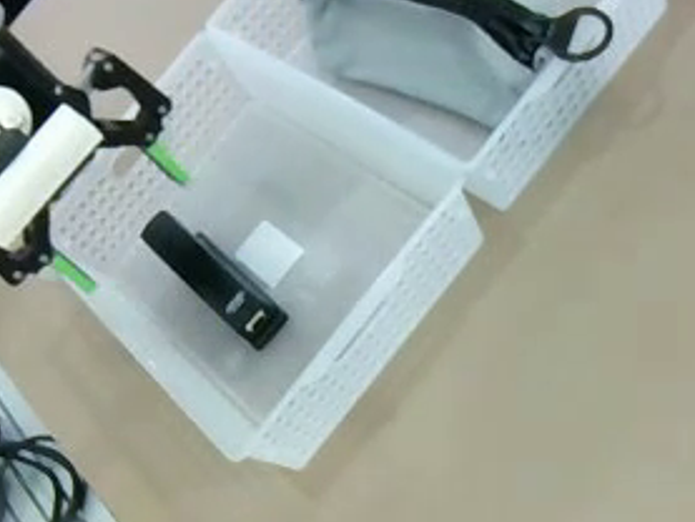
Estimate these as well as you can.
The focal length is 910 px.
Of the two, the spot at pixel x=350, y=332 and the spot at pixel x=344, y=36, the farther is the spot at pixel x=344, y=36.
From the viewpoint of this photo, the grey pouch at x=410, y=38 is 61.2 centimetres away.
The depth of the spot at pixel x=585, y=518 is 47.7 centimetres.
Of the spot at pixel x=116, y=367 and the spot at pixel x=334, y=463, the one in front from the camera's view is the spot at pixel x=334, y=463.
